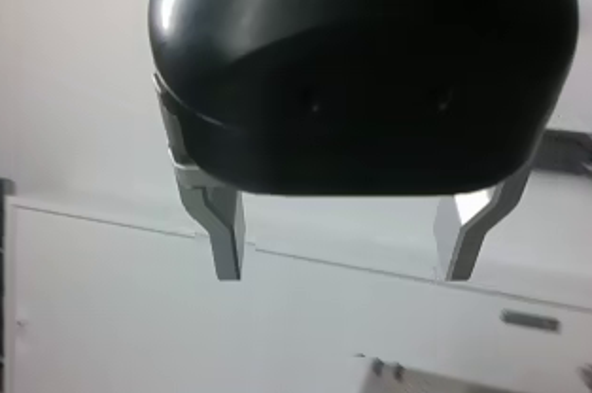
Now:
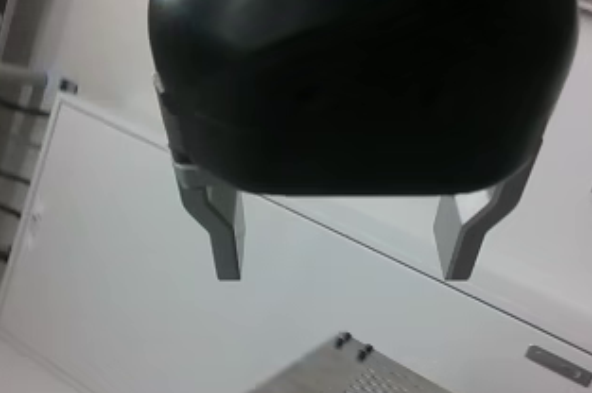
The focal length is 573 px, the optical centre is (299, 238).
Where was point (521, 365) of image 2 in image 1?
[501, 332]
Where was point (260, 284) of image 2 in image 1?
[257, 324]
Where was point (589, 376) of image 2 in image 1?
[554, 323]
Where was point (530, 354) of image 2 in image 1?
[503, 317]
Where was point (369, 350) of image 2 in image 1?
[400, 368]
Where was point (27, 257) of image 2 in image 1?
[21, 362]
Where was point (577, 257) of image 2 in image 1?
[515, 222]
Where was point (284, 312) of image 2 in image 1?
[287, 343]
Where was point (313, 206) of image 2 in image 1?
[284, 242]
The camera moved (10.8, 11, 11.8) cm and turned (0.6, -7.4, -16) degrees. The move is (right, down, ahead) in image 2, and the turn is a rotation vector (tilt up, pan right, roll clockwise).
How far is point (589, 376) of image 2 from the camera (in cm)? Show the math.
Same point in image 1: (554, 323)
Lens distortion: small
With the camera's turn undone = (554, 323) rotated by (-0.6, 7.4, 16) degrees = (611, 417)
Parallax in y = 417 - 376 = 41 px
Pixels from centre = 417 - 238 = 179 px
Depth = (focal length × move down - pixels from centre × move ahead) / parallax = (573 × 11 - 179 × 11.8) / 41 = (6303 - 2112.2) / 41 = 4190.8 / 41 = 102.2 cm
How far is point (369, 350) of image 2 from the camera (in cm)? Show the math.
Same point in image 1: (400, 368)
Lens distortion: small
With the camera's turn undone = (400, 368) rotated by (-0.6, 7.4, 16) degrees = (435, 412)
Parallax in x = 435 - 369 = 66 px
Pixels from centre = 435 - 299 = 136 px
Depth = (focal length × move right - pixels from centre × move ahead) / parallax = (573 × 10.8 - 136 × 11.8) / 66 = (6188.4 - 1604.8) / 66 = 4583.6 / 66 = 69.4 cm
